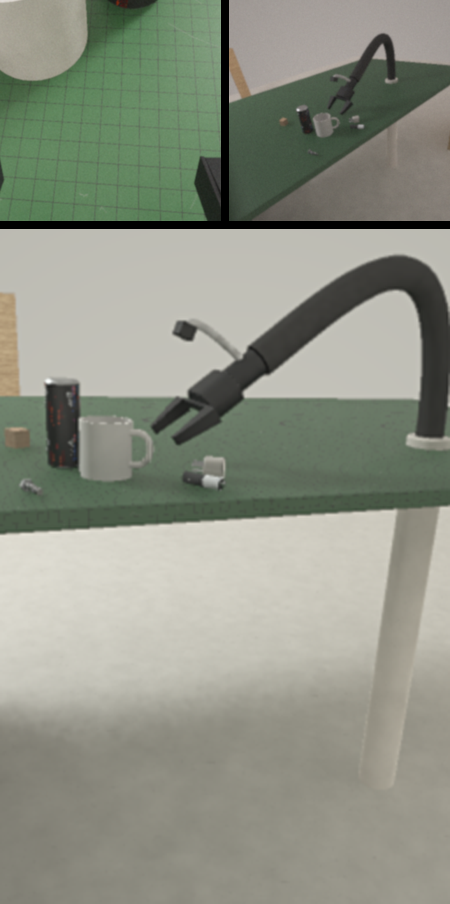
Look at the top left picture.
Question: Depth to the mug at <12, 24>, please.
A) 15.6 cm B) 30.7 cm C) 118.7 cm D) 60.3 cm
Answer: A) 15.6 cm

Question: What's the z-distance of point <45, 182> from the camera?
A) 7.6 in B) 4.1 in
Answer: A) 7.6 in

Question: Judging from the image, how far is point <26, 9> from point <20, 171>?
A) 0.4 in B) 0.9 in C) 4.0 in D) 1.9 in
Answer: C) 4.0 in

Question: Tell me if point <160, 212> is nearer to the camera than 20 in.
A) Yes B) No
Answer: A) Yes

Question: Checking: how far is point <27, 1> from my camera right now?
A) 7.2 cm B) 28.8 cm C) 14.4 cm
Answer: C) 14.4 cm

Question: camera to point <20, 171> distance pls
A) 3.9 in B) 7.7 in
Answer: B) 7.7 in

